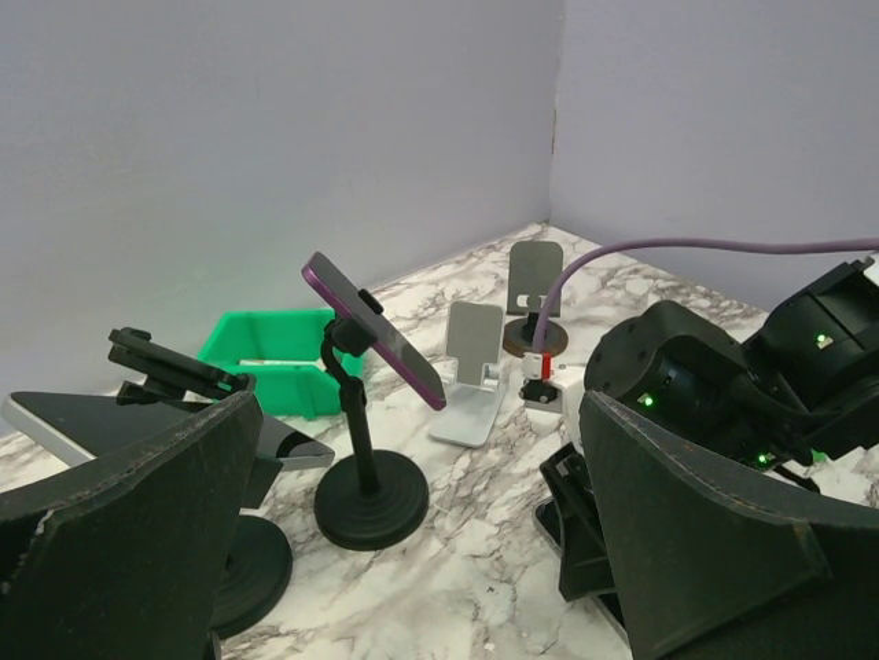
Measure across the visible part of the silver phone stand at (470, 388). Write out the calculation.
Real size ≈ 15.5 cm
Opposite edges: (461, 444), (485, 304)
Size in the image = √((485 − 461)² + (444 − 304)²) = 142 px
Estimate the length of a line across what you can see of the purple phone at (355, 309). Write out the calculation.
Real size ≈ 14.5 cm
Opposite edges: (307, 261), (444, 398)
Size in the image = √((444 − 307)² + (398 − 261)²) = 194 px
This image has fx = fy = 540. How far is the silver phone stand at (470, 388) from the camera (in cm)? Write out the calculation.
Distance = focal length × real size ÷ size in the image = 540 × 15.5 ÷ 142 = 58.9 cm
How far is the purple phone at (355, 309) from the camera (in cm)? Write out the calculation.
Distance = focal length × real size ÷ size in the image = 540 × 14.5 ÷ 194 = 40.4 cm
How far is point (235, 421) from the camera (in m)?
0.131
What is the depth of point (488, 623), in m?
0.430
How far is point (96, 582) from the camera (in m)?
0.079
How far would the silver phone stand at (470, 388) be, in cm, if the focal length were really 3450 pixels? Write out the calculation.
Distance = focal length × real size ÷ size in the image = 3450 × 15.5 ÷ 142 = 376.6 cm
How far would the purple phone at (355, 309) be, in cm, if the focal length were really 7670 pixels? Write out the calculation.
Distance = focal length × real size ÷ size in the image = 7670 × 14.5 ÷ 194 = 573.3 cm
